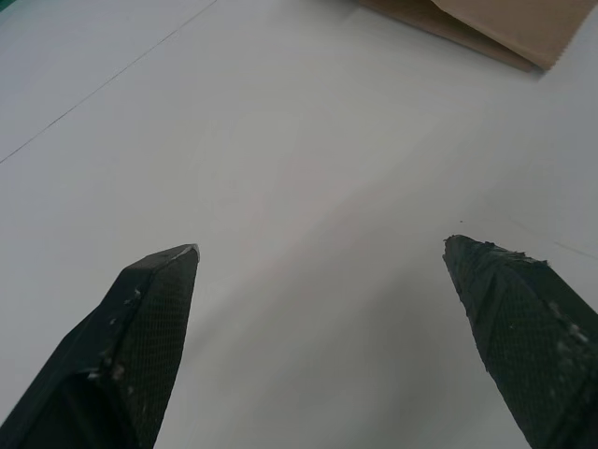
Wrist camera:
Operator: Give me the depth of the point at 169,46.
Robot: The depth is 264 mm.
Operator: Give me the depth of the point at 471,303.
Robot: The depth is 89 mm.
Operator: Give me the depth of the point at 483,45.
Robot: The depth is 188 mm.
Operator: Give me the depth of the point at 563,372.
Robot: The depth is 60 mm.
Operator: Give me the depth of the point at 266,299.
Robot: The depth is 159 mm.
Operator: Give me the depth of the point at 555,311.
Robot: The depth is 62 mm.
